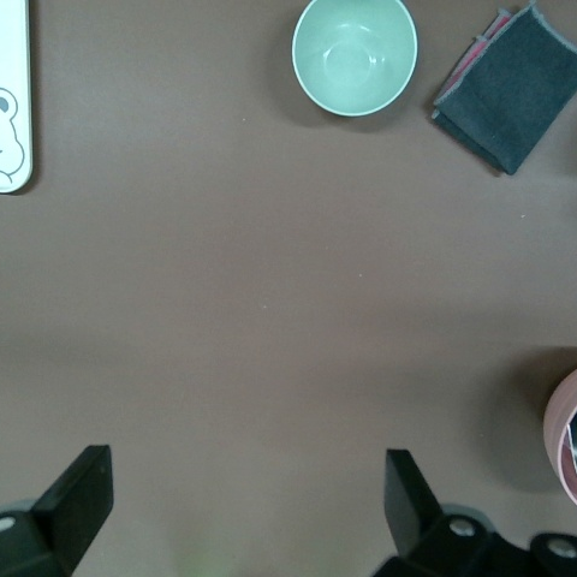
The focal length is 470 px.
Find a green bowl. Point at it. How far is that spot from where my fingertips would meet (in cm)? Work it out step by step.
Where the fingertips would meet: at (252, 459), depth ≈ 16.4 cm
Green bowl: at (354, 45), depth ≈ 47.9 cm
Ahead = object depth − fingertip depth = 47.9 − 16.4 = 31.5 cm
Right of the fingertips ≈ 8.4 cm
Down from the fingertips ≈ -31.4 cm
Distance = √(ahead² + right² + down²) = √(31.5² + 8.4² + (-31.4)²) = 45.3 cm
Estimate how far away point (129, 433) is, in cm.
59.1
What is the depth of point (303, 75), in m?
0.47
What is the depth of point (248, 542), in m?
0.62
